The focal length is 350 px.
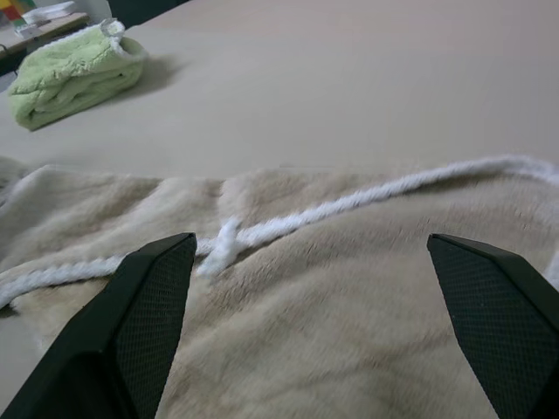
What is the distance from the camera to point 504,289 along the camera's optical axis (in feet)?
0.228

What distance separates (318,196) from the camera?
19.8 cm

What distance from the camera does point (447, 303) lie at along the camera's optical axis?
0.093 m

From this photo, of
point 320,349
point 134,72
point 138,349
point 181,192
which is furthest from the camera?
point 134,72

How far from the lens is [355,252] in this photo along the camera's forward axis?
16.5cm

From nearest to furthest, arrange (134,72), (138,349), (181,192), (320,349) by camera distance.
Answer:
(138,349), (320,349), (181,192), (134,72)

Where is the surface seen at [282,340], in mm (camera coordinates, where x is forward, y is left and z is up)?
(145, -3, -55)

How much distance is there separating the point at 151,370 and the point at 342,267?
0.108 m

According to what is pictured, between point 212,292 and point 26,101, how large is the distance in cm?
38.5

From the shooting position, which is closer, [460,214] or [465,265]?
[465,265]

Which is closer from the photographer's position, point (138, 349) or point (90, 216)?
point (138, 349)

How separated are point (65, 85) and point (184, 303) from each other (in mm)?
417

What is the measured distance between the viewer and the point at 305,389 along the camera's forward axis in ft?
0.429

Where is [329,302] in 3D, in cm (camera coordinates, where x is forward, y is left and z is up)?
(15.2, -2.4, -4.1)

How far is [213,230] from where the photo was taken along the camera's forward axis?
195 mm

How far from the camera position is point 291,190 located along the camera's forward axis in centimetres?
20.4

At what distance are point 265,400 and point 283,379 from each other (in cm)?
1.0

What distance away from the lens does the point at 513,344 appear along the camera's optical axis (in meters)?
0.066

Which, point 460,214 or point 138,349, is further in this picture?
point 460,214

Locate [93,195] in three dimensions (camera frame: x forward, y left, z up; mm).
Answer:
(237, 126, 10)

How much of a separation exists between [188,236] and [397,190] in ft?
0.413

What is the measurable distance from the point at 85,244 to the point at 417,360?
187 mm

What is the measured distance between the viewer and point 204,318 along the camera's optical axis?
0.157 meters
